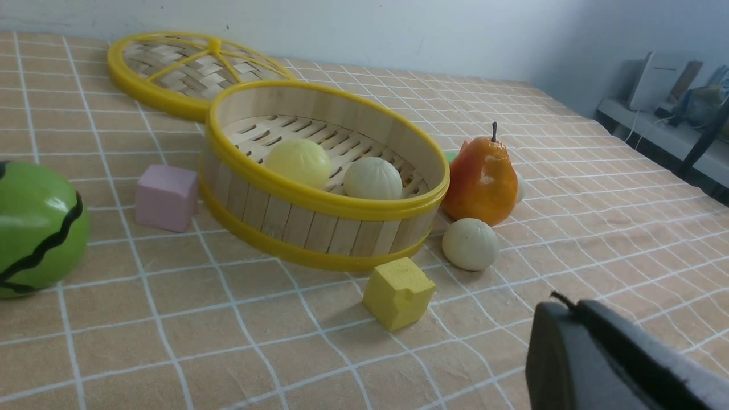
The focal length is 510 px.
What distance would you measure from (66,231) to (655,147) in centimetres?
135.5

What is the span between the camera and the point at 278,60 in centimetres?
77.4

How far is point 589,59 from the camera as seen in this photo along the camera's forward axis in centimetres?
121.7

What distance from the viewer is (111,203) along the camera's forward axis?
39.2 cm

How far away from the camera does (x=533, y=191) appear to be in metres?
0.653

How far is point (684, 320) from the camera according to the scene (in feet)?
1.640

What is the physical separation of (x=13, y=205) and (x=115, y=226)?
0.111 metres

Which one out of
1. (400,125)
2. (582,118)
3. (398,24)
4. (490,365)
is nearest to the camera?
(490,365)

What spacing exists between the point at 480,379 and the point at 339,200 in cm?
15.8

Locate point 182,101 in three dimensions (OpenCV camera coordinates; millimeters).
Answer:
(-189, -113, 529)

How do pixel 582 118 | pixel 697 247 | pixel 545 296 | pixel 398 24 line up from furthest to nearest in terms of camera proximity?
1. pixel 582 118
2. pixel 398 24
3. pixel 697 247
4. pixel 545 296

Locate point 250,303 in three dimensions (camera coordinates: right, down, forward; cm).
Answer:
(-7.9, 6.3, 34.9)

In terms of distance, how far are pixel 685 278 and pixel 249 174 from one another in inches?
19.37

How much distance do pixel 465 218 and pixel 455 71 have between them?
61.4cm

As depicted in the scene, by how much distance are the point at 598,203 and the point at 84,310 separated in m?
0.609

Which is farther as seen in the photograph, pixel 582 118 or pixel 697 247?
pixel 582 118

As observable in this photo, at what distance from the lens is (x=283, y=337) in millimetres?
333

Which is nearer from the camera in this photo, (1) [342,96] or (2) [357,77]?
(1) [342,96]

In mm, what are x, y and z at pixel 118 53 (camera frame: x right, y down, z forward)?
(-271, -172, 565)

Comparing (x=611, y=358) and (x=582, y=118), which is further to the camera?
(x=582, y=118)

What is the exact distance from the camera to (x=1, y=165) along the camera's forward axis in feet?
0.893

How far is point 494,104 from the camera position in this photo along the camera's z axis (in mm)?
929

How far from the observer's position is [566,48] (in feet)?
3.758
